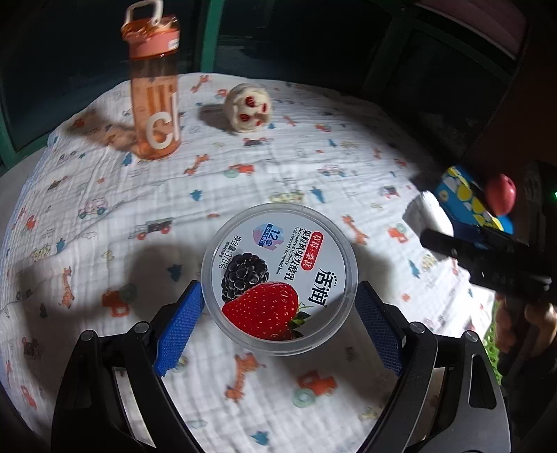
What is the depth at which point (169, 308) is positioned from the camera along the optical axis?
0.085 meters

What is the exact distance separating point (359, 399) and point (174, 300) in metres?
0.205

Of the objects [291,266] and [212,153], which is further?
[212,153]

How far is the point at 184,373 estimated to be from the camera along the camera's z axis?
139 mm

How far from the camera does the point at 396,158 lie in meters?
0.445

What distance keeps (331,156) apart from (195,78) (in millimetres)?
348

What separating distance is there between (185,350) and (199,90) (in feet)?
1.629

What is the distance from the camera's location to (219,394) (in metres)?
0.135

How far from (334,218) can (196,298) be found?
216mm

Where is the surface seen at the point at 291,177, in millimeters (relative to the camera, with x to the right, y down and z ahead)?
(17, -70, 309)

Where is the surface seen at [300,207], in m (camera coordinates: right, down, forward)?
(0.012, -0.011, 0.130)

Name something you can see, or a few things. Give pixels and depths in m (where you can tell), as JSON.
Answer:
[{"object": "water bottle", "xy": [155, 100]}, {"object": "cloth-covered worktop", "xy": [103, 216], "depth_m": 0.201}, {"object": "plush toy", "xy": [247, 108], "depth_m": 0.309}, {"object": "yogurt tub", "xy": [279, 280], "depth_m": 0.109}]

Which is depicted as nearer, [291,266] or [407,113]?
[291,266]

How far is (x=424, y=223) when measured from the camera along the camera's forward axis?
0.539ft

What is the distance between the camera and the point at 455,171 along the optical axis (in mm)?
322

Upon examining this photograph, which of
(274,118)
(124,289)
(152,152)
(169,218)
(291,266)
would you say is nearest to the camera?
(291,266)

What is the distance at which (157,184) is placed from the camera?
246 millimetres

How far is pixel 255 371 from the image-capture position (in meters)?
0.155
